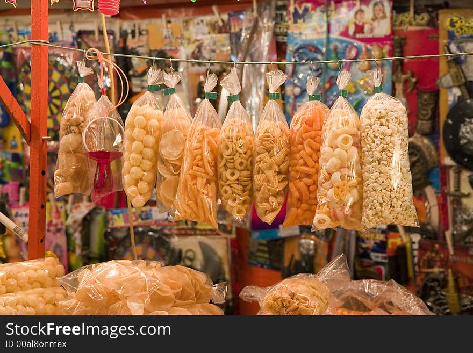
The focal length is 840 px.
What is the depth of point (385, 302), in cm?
173.9
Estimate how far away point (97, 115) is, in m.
1.721
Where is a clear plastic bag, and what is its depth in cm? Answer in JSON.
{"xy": [135, 289], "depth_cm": 155.8}
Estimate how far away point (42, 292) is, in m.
1.660
